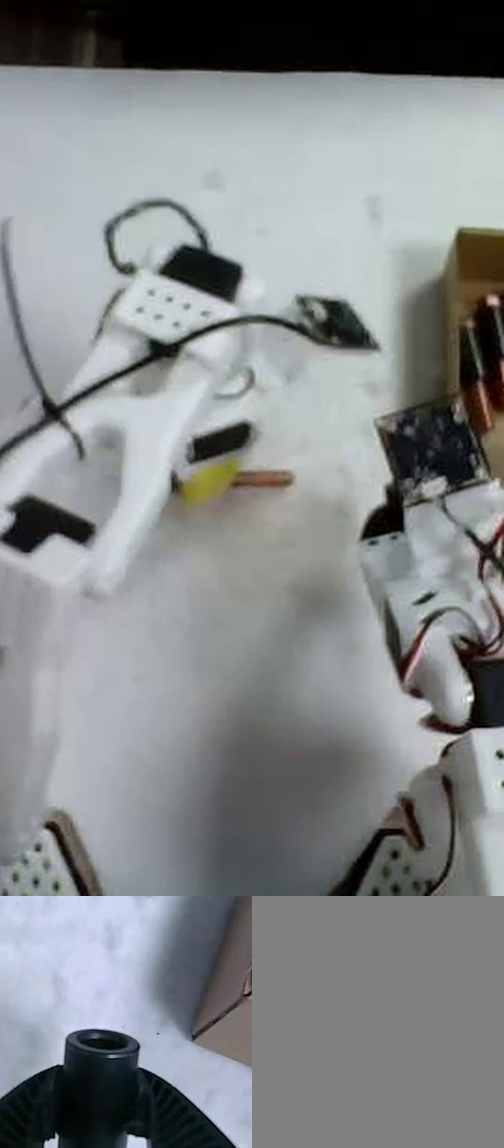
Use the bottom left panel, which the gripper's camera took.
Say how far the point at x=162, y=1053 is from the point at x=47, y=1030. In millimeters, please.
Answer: I'd say 48 mm.
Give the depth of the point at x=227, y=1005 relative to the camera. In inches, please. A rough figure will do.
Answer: Roughly 6 in from the viewpoint.
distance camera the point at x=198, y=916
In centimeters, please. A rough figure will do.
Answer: Roughly 21 cm from the viewpoint.
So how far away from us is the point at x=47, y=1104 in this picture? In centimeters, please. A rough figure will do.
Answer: I'd say 11 cm.
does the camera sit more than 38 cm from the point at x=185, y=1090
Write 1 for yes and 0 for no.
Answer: 0
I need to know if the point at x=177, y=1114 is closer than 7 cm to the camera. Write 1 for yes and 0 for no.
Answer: 0
